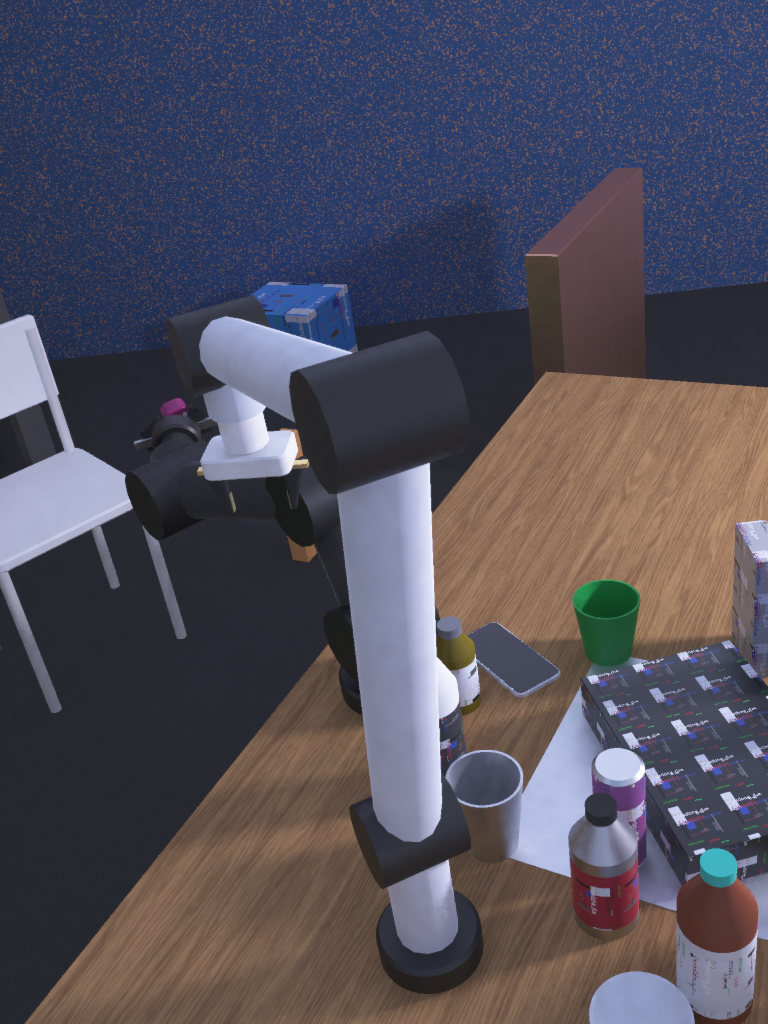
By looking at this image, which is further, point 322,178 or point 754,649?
point 322,178

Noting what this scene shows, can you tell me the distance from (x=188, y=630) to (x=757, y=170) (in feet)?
9.633

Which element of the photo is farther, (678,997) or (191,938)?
(191,938)

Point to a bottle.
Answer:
(459,661)

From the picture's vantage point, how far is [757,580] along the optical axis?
126.4cm

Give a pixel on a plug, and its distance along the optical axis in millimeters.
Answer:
[174, 408], 1635 millimeters

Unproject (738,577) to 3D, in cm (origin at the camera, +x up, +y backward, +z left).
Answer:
(-8.3, -134.3, -44.8)

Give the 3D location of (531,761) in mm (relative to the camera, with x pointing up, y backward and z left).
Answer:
(-300, -1275, -177)

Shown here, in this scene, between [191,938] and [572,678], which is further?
[572,678]

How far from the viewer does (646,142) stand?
4192mm

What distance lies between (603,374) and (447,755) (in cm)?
222.5

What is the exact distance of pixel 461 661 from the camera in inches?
51.82

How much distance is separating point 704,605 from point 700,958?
0.640m

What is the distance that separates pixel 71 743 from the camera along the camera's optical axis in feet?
8.478

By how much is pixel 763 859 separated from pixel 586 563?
597 mm

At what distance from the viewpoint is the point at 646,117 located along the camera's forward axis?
414.3 cm

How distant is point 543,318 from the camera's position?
2850 millimetres

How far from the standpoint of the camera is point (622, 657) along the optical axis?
139.2cm

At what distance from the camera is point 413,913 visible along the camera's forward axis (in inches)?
39.47
